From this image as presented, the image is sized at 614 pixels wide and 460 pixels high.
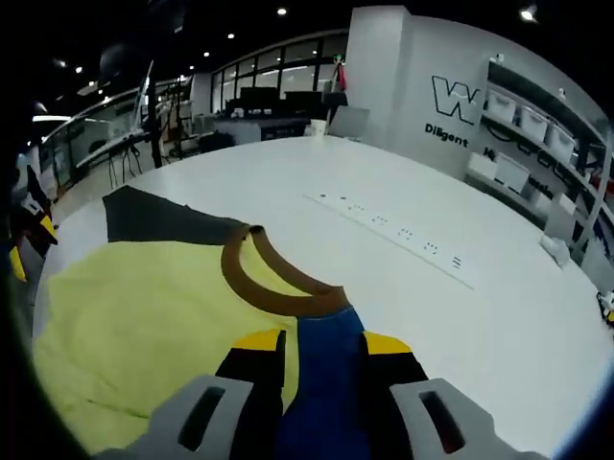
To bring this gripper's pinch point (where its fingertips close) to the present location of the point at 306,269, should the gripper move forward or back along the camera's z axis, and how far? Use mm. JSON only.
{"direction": "forward", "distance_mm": 71}

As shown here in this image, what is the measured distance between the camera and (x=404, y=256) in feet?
0.755

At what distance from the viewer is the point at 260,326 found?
0.449ft

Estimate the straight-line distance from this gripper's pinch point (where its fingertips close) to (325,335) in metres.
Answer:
0.018

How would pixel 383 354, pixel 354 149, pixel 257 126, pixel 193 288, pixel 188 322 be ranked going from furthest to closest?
pixel 257 126
pixel 354 149
pixel 193 288
pixel 188 322
pixel 383 354

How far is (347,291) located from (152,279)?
198 millimetres

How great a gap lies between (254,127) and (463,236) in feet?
7.129

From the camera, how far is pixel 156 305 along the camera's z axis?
0.132 m

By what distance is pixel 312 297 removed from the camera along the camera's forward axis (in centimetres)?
16.4

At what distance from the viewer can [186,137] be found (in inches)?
131.53

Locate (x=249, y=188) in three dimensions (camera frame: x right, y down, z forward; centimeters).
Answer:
(-12.0, -9.1, 33.7)

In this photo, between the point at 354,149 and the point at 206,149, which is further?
the point at 206,149

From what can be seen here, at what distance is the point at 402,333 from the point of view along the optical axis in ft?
0.488

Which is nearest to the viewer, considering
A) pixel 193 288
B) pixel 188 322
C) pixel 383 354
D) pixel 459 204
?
pixel 383 354

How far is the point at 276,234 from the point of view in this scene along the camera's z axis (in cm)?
23.9

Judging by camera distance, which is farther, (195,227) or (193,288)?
(195,227)

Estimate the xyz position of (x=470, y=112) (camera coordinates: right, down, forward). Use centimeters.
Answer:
(166.8, -139.6, 141.3)

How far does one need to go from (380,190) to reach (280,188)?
0.645ft

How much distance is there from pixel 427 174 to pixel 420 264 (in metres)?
0.493

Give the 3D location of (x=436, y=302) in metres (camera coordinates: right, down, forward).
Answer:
(0.121, 0.064, 0.176)

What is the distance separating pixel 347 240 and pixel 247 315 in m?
0.148

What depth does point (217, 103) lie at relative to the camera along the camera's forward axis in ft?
14.930

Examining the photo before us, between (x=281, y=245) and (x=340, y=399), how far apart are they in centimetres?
16.6

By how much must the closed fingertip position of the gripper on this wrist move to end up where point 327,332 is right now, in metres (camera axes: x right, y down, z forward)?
(-0.004, 0.013, 0.012)

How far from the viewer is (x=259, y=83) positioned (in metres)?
3.704

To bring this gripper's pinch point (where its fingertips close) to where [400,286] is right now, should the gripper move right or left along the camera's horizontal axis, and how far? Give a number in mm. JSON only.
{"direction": "right", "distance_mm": 73}

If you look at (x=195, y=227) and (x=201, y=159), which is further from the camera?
(x=201, y=159)
